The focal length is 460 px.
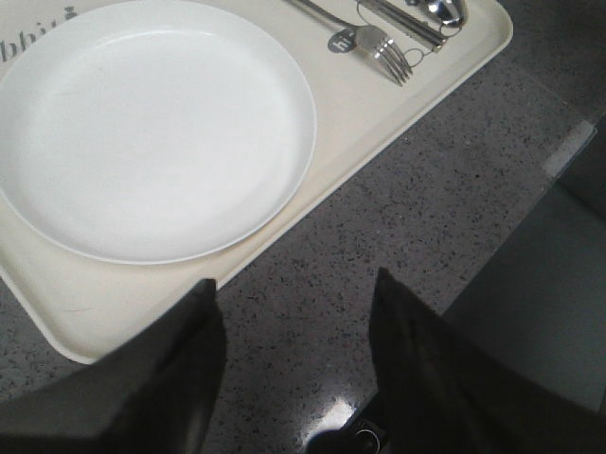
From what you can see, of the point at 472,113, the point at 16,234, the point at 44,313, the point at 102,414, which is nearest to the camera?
the point at 102,414

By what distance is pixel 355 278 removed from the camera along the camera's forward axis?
26.5 cm

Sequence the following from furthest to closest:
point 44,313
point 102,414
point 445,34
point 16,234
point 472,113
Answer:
point 445,34 > point 472,113 > point 16,234 > point 44,313 > point 102,414

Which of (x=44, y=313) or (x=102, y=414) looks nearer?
(x=102, y=414)

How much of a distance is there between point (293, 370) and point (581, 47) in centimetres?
33.0

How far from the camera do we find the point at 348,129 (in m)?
0.31

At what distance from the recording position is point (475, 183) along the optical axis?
0.989ft

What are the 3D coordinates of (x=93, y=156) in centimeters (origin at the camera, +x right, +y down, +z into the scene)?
(-12.5, -2.9, 27.7)

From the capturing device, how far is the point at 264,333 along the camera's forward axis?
0.25m

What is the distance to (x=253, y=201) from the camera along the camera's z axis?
0.28 meters

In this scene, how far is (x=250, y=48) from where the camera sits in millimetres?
321

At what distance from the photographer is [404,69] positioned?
33.3 cm

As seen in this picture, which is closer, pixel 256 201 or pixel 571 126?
pixel 256 201

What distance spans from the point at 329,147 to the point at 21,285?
18.8 centimetres

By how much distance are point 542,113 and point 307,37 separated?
0.18 m

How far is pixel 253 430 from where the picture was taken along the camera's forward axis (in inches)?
8.88

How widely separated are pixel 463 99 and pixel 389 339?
0.26m

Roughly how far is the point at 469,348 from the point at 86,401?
6.4 centimetres

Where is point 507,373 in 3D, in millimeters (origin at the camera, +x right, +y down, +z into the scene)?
(33, 27, 77)

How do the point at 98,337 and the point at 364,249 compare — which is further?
the point at 364,249

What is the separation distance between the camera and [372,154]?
0.30m

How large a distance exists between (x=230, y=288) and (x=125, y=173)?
94 mm

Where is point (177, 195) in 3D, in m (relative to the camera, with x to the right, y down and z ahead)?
(-0.074, -0.006, 0.273)
